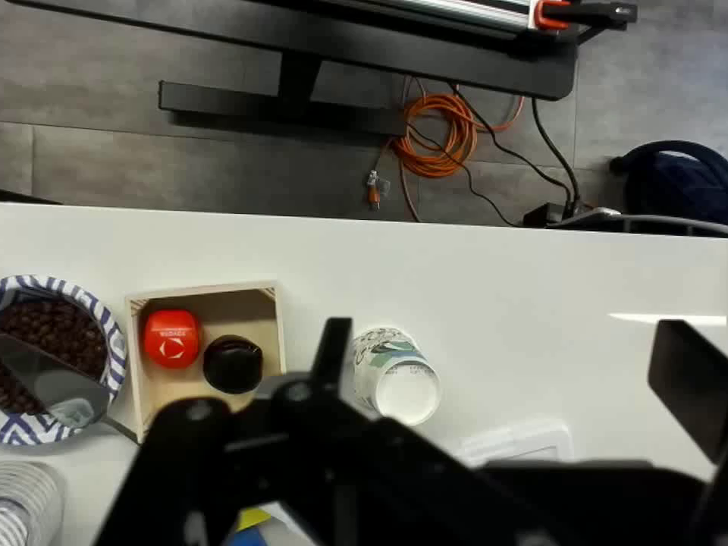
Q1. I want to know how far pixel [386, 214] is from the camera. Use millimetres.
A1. 1497

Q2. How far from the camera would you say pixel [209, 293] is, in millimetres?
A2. 566

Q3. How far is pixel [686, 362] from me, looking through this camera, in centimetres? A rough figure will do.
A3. 14

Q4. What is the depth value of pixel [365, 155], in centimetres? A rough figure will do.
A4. 148

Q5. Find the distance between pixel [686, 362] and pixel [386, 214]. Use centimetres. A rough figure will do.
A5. 137

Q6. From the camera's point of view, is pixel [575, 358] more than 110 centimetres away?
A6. No.

